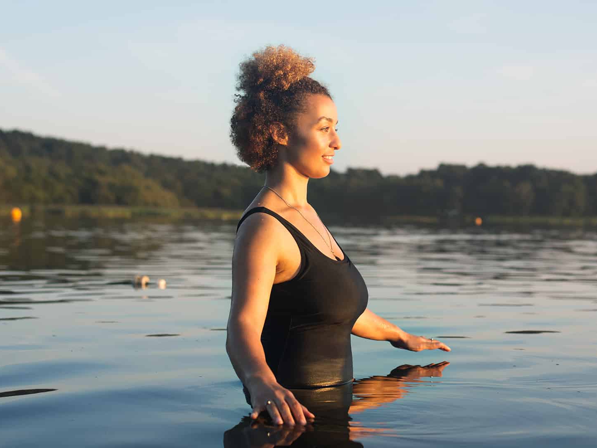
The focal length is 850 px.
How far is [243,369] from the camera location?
3.95 m

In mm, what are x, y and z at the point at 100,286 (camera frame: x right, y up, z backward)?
(-3960, -1244, -17177)

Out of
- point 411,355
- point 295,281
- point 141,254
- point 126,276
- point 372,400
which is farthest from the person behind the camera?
point 141,254

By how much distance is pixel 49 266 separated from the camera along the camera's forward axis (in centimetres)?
2242

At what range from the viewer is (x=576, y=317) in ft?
39.9

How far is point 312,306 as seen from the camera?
14.9 feet

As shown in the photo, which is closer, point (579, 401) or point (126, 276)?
point (579, 401)

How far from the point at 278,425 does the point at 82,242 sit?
35479 millimetres

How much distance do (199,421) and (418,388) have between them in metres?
1.84

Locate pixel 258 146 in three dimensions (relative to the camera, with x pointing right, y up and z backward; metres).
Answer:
(-0.22, 0.42, -4.64)

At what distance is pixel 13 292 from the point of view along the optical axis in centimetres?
1569

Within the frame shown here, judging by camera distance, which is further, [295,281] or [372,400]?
[372,400]

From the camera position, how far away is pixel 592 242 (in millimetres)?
46050

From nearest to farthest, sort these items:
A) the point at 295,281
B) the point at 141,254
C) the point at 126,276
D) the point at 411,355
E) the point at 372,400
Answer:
the point at 295,281
the point at 372,400
the point at 411,355
the point at 126,276
the point at 141,254

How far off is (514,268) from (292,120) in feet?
66.1

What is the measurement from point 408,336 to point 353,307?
64.2 inches

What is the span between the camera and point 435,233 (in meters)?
60.1

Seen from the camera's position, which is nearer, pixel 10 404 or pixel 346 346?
pixel 346 346

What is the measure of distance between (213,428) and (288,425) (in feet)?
4.93

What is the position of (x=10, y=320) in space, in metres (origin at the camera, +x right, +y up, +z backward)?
(-3.86, -1.30, -11.53)

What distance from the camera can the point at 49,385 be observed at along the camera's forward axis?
6984 millimetres

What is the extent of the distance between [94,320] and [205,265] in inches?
483

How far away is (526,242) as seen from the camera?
46.0 m
